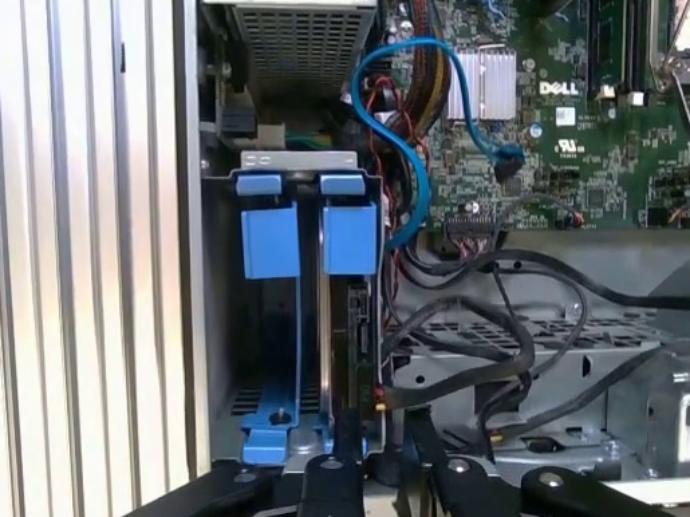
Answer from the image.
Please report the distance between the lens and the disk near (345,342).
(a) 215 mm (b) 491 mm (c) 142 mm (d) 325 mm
a
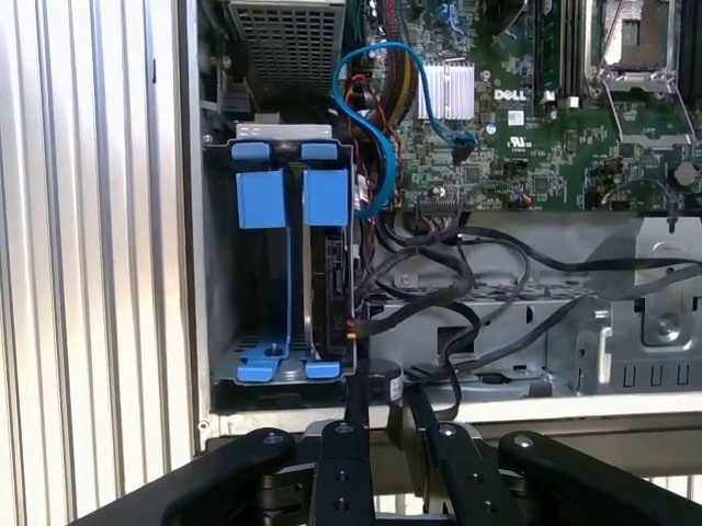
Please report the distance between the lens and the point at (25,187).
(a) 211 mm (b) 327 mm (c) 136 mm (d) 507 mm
b
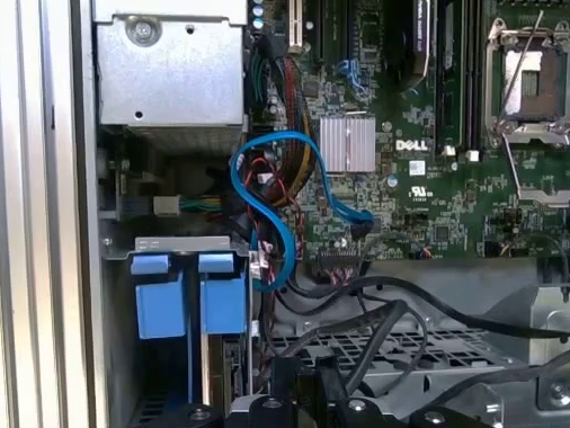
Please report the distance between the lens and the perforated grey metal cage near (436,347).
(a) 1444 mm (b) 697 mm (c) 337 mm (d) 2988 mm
c
